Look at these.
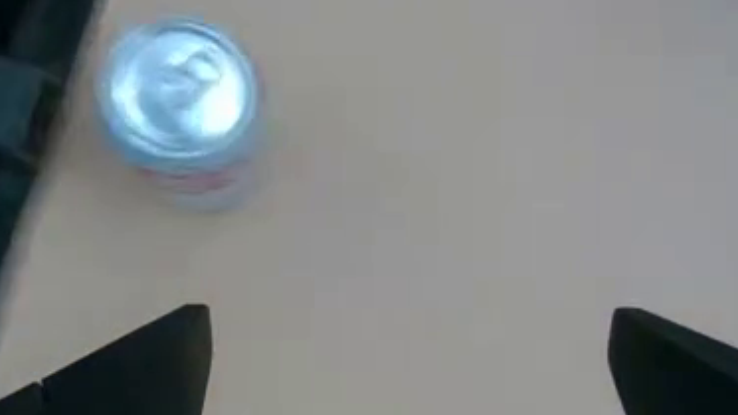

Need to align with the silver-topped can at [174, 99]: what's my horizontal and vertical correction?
7.7 cm to the left and 1.6 cm up
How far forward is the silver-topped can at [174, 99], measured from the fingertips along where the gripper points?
13.8 cm
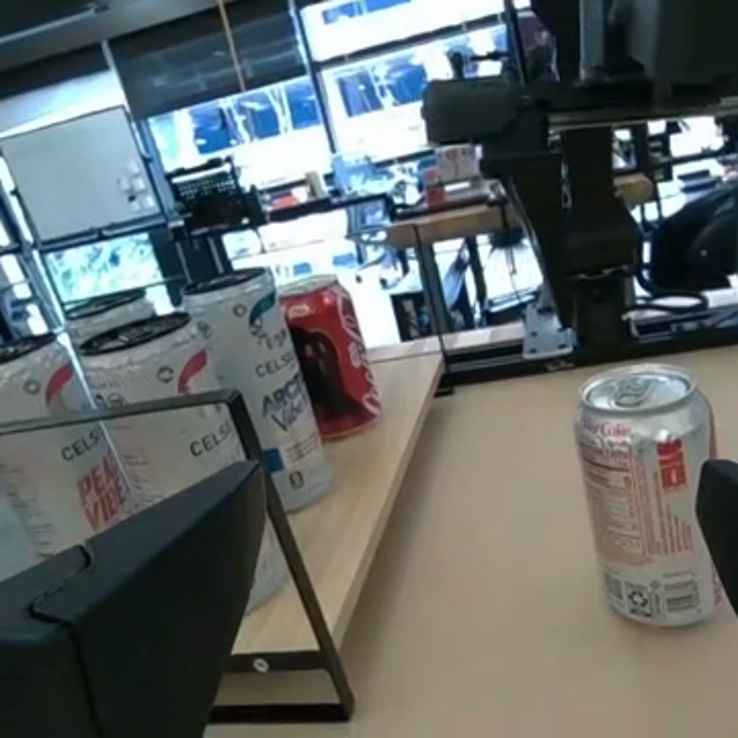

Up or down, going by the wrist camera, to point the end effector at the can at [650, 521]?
down
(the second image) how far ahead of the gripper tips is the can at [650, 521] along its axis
17.5 cm
